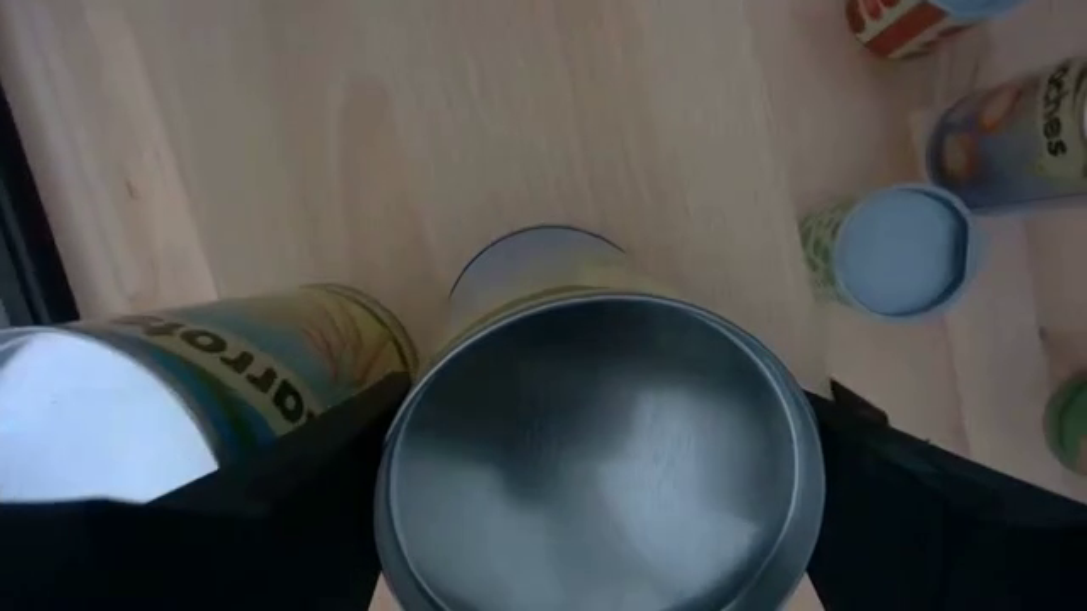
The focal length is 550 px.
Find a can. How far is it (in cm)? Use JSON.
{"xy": [1009, 134], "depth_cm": 23.8}
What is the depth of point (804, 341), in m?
0.17
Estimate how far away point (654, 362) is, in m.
0.08
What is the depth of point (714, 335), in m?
0.08
